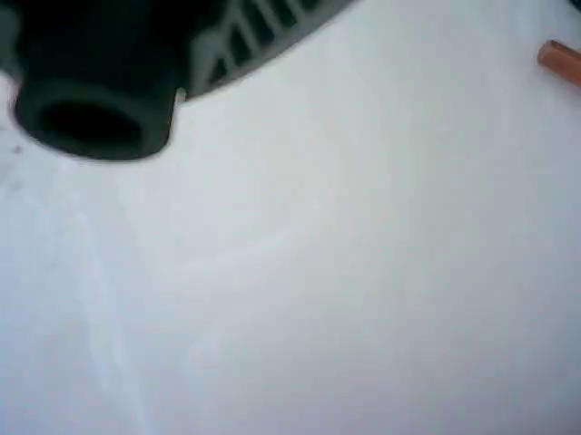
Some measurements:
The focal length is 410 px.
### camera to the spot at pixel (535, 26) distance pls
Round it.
25 cm from the camera.

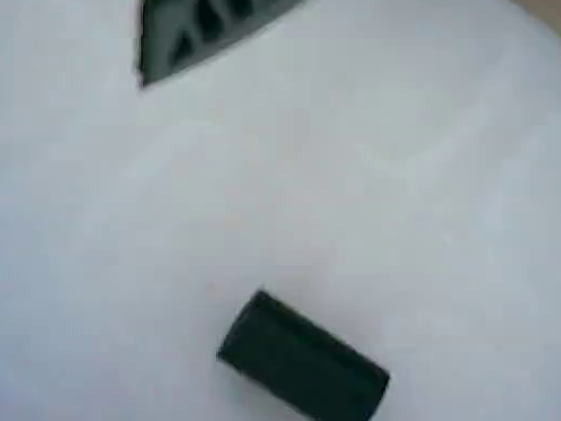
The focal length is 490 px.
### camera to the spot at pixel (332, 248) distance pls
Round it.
26 cm from the camera.

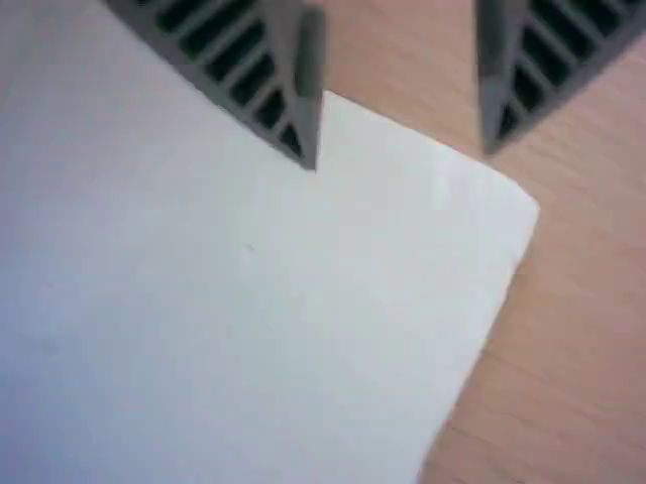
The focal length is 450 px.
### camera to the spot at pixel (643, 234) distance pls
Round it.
22 cm from the camera.

